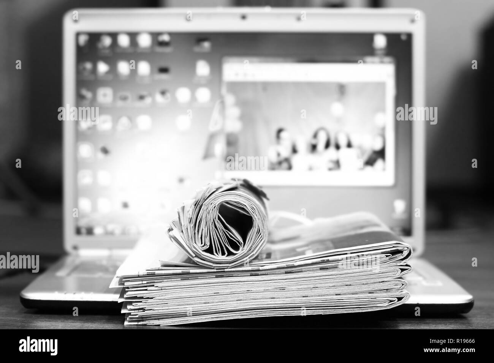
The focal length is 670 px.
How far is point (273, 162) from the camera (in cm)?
67.0
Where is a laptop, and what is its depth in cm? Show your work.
Location: (269, 115)
Edges: (65, 146), (429, 111)
Span in the image = √((429 - 65)² + (146 - 111)²) = 366 px
True span ≈ 36.8 cm
Distance = focal length × true span / span in the image = 670 × 36.8 / 366 = 67.4 cm
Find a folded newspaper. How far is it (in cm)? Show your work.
Location: (251, 277)
Edges: (120, 267), (409, 257)
Span in the image = √((409 - 120)² + (267 - 257)²) = 289 px
True span ≈ 21.3 cm
Distance = focal length × true span / span in the image = 670 × 21.3 / 289 = 49.4 cm
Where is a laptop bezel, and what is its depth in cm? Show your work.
Location: (240, 24)
Edges: (64, 91), (423, 59)
Span in the image = √((423 - 64)² + (91 - 59)²) = 360 px
True span ≈ 36.2 cm
Distance = focal length × true span / span in the image = 670 × 36.2 / 360 = 67.4 cm
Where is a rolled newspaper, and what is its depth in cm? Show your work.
Location: (222, 223)
Edges: (174, 243), (266, 205)
Span in the image = √((266 - 174)² + (243 - 205)²) = 100 px
True span ≈ 7.3 cm
Distance = focal length × true span / span in the image = 670 × 7.3 / 100 = 48.9 cm
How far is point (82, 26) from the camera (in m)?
0.671
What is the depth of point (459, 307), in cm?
51.6
